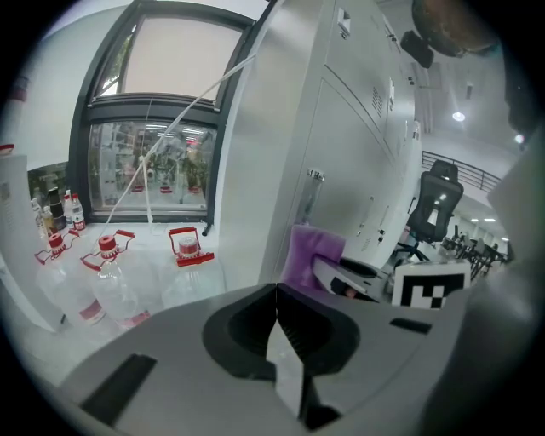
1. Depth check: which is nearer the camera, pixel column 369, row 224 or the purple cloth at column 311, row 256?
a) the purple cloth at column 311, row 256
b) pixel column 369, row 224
a) the purple cloth at column 311, row 256
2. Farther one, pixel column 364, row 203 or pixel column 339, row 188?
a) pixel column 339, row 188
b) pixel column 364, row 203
b) pixel column 364, row 203
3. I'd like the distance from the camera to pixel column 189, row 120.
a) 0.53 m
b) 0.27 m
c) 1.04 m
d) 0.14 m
a) 0.53 m
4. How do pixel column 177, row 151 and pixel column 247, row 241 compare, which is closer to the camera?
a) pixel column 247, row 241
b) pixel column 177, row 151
a) pixel column 247, row 241
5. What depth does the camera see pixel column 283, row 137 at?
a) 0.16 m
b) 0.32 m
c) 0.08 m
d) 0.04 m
a) 0.16 m
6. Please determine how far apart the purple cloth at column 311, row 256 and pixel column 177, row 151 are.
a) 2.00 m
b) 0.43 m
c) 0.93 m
c) 0.93 m
